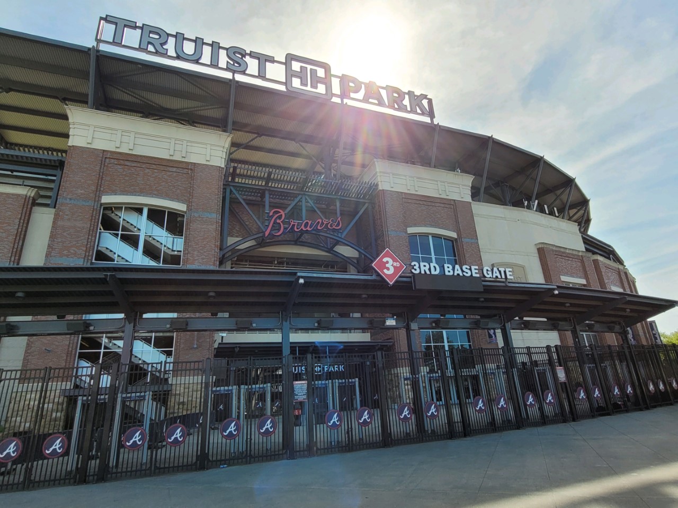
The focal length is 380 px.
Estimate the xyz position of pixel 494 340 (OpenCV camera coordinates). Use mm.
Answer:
(8537, 4740, 20875)

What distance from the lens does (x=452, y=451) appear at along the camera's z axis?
8586 millimetres

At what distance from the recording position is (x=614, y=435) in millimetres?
9438

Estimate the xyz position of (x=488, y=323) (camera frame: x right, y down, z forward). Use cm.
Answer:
(525, 243, 1339)

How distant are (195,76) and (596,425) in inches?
881

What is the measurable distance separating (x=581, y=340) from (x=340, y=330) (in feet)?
58.4

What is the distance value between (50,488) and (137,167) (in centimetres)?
1436

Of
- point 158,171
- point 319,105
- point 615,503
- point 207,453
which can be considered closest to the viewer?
point 615,503

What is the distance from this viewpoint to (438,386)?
513 inches

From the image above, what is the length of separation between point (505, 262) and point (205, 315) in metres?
18.9

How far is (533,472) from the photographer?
6574mm

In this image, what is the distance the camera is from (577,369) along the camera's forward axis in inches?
517

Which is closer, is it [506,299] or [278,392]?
[278,392]

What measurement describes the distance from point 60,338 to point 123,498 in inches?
416

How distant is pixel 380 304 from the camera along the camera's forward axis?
11.9 metres

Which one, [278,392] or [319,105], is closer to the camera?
[278,392]

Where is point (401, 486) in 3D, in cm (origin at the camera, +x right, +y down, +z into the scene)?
(102, 380, 623)

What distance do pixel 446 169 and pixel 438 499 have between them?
27.8 m

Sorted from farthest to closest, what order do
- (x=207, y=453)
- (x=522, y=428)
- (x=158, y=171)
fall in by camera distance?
(x=158, y=171)
(x=522, y=428)
(x=207, y=453)

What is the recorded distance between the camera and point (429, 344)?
21.3 meters

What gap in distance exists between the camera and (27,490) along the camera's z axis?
7.20m

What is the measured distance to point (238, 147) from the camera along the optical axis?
82.7 feet

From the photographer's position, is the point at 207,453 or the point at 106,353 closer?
the point at 207,453
